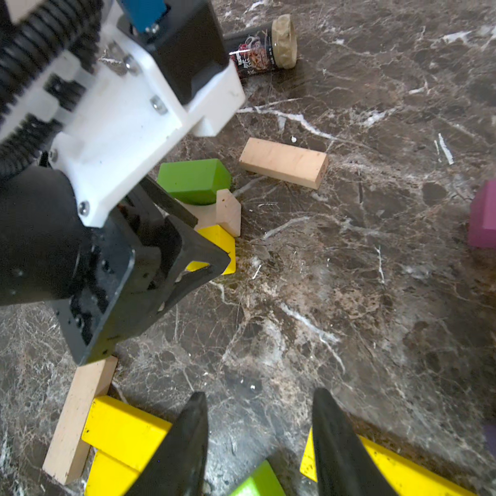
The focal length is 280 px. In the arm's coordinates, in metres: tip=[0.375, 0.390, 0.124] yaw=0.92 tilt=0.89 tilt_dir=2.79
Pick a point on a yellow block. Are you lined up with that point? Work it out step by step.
Yellow block: pixel (410, 479)
Where the gripper would land if lowered vertically: (313, 384)
Gap right in the image ≈ 0.051 m
Gap up in the image ≈ -0.040 m
Image right, in the arm's axes = (cos(yaw), sin(yaw)) = (cos(0.92), sin(0.92)) = (0.606, 0.796)
Image up, in the arm's axes = (-sin(yaw), cos(yaw)) = (-0.796, 0.606)
Move = gap right * image right + gap up * image up = 0.051 * (0.606, 0.796) + (-0.040) * (-0.796, 0.606) = (0.063, 0.016) m
Target = tip + move = (0.375, 0.390) + (0.063, 0.016) = (0.438, 0.406) m
Length of the move = sqrt(0.063^2 + 0.016^2) = 0.065 m
Lined up (within 0.02 m)? 0.065 >= 0.02, so no
